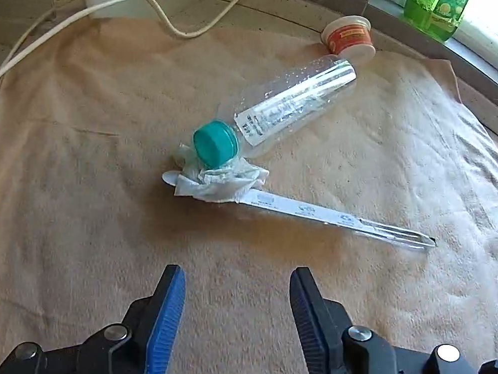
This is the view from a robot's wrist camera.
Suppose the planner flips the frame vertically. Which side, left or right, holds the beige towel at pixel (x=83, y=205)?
left
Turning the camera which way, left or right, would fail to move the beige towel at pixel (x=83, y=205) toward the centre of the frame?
right
